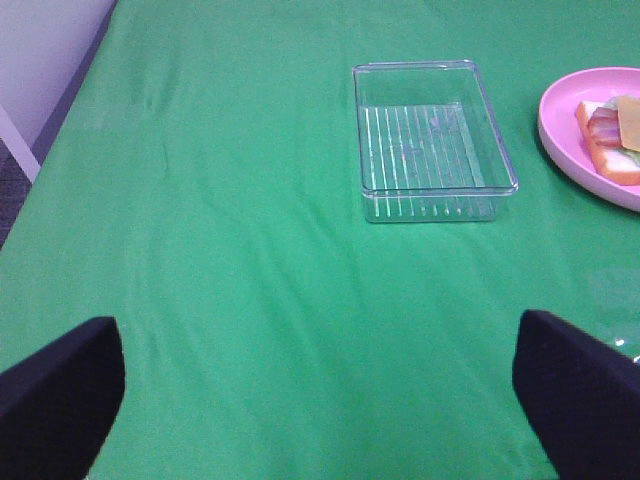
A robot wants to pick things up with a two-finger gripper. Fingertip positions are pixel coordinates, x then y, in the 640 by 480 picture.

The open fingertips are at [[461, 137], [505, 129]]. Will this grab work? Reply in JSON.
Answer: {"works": true}

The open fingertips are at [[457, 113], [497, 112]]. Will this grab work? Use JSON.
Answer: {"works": true}

